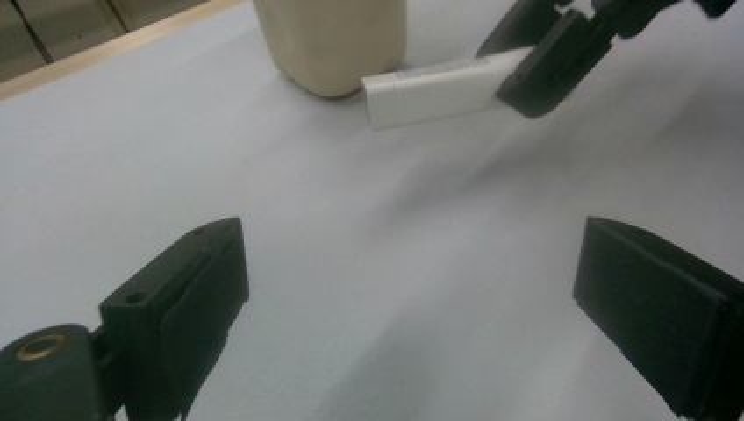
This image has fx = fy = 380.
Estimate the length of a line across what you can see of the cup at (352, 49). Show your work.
Real size ≈ 9.3 cm
Endpoints: (269, 49), (404, 49)
Size in the image = 404 - 269 = 135 px
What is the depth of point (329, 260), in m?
0.179
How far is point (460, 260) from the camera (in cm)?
17.2
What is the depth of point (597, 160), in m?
0.203
